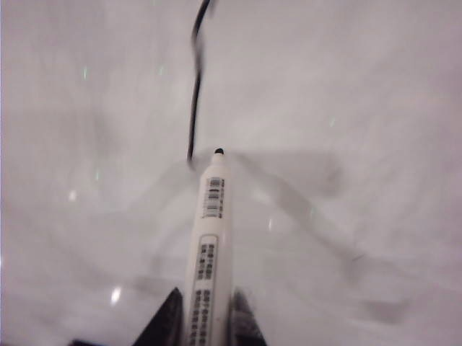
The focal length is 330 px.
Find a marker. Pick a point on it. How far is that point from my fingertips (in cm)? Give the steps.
Where the fingertips would meet: at (204, 299), depth ≈ 9.6 cm
Marker: at (207, 288), depth ≈ 9.9 cm
Forward = object depth − fingertip depth = 9.9 − 9.6 = 0.3 cm
Right of the fingertips ≈ 0.1 cm
Down from the fingertips ≈ -0.2 cm
Total distance = √(forward² + right² + down²) = √(0.3² + 0.1² + (-0.2)²) = 0.4 cm
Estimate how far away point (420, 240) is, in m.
0.182
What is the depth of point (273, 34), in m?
0.147
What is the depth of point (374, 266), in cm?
19.6
